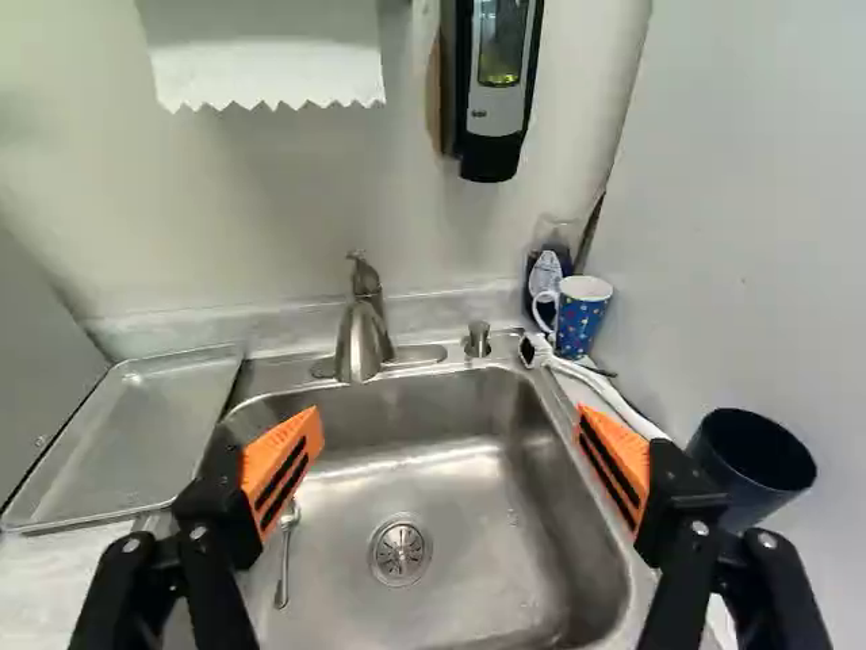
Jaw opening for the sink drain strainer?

0.104m

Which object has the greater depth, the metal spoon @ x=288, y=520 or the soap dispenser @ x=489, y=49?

The metal spoon

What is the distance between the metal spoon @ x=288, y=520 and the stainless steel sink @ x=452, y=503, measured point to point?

0.299m

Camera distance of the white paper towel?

0.272m

